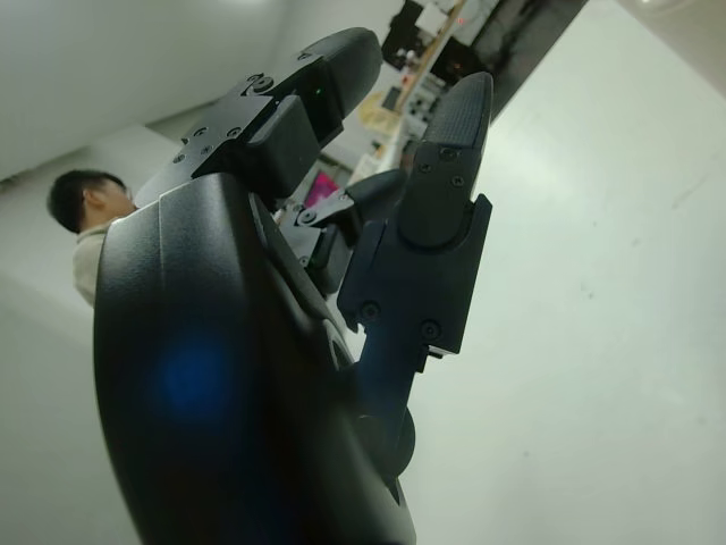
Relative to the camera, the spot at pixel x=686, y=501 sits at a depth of 4in.
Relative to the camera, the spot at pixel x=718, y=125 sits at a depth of 6in.
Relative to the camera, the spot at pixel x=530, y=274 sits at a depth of 10in.
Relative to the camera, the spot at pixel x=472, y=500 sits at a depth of 8in.
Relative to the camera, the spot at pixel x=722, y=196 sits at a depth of 6in.
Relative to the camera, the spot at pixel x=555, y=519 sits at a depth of 6in.
